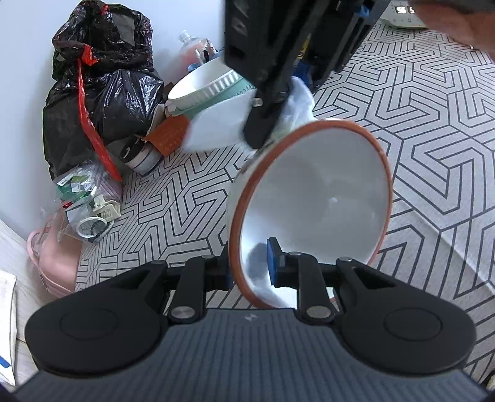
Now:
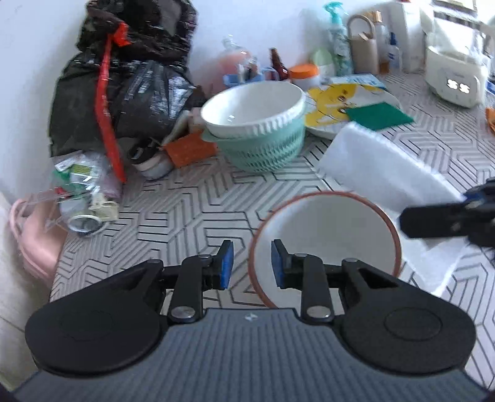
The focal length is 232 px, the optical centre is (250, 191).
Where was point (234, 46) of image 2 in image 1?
[190, 39]
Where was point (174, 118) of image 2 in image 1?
[151, 112]
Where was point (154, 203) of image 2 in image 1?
[150, 191]
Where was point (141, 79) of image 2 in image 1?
[113, 86]
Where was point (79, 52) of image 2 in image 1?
[56, 81]
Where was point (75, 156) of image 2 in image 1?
[74, 171]
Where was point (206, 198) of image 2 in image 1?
[191, 169]
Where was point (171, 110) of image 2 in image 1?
[146, 105]
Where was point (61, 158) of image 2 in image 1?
[62, 177]
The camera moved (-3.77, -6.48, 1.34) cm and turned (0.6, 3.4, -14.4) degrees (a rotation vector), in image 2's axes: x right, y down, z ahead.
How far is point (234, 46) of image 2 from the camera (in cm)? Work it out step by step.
Match in image 1: (190, 39)
Lens distortion: too large to triangulate
Depth by eye ≈ 41.4 cm
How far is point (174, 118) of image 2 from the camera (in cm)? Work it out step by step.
Match in image 1: (151, 112)
Lens distortion: too large to triangulate
Depth by eye ≈ 35.5 cm
